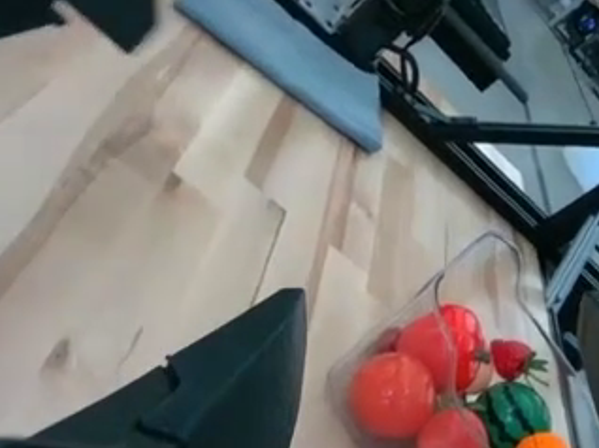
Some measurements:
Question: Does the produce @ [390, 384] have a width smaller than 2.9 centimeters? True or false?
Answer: false

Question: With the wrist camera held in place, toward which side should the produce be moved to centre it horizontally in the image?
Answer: left

